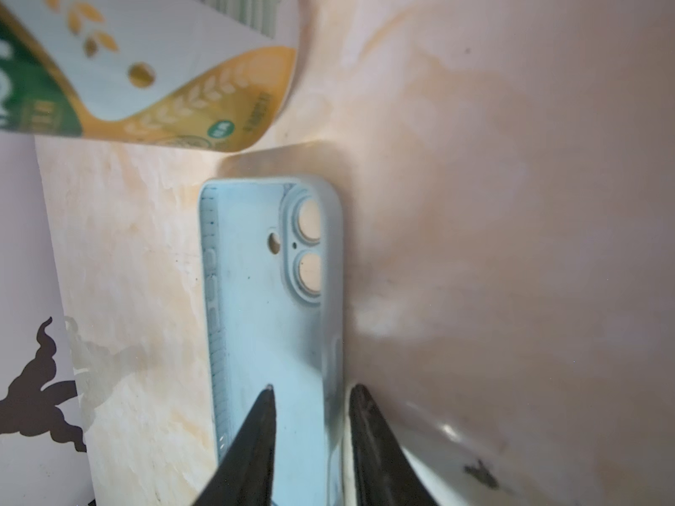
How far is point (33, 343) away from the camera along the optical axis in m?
0.413

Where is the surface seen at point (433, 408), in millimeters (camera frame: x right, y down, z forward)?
(27, 42, 86)

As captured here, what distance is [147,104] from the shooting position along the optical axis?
0.061m

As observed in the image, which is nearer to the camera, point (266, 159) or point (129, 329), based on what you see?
point (266, 159)

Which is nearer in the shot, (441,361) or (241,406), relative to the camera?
(441,361)

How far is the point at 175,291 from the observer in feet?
0.553

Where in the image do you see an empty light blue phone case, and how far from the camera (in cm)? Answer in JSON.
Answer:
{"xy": [260, 285], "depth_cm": 11.9}

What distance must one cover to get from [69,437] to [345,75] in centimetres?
69.5

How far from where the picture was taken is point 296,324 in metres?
0.111

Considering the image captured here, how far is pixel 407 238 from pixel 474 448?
0.056 meters

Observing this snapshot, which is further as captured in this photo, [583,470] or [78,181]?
[78,181]

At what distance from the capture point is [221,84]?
0.231ft

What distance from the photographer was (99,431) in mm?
351

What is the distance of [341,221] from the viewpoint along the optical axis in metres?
0.092

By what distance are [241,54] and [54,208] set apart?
1.419 feet

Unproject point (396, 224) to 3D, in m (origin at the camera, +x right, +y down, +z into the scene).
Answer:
(0.016, -0.008, 0.083)

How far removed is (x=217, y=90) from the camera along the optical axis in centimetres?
7.1
